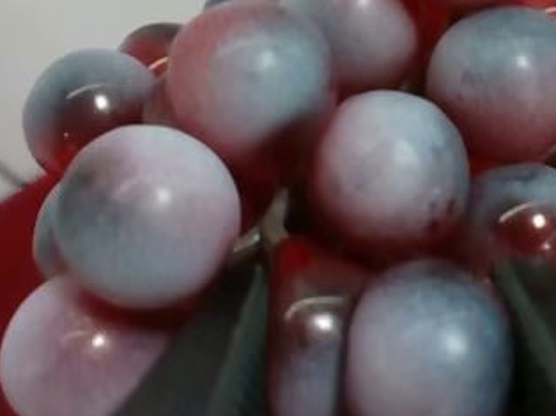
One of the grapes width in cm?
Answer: 1.6
